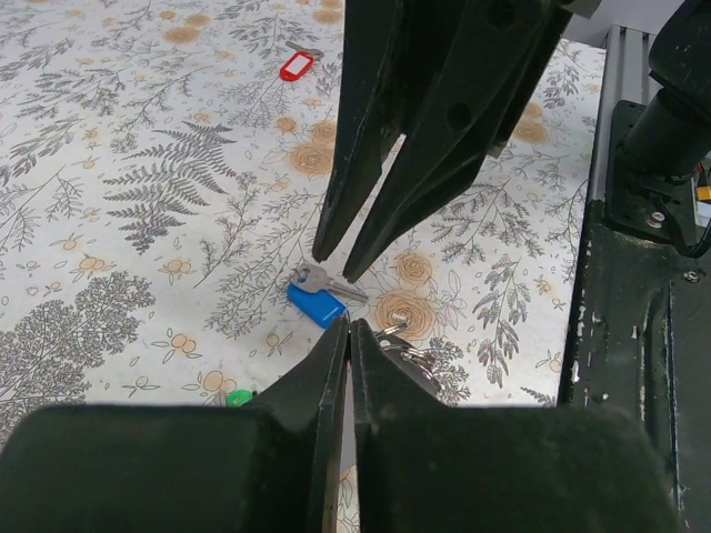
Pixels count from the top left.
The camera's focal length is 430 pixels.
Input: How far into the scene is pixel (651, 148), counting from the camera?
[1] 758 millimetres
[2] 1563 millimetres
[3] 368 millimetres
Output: 3
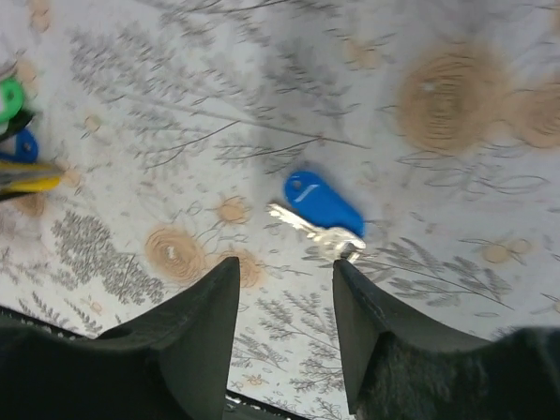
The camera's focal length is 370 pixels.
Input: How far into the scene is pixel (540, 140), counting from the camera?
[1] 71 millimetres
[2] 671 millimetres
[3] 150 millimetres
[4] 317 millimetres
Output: 3
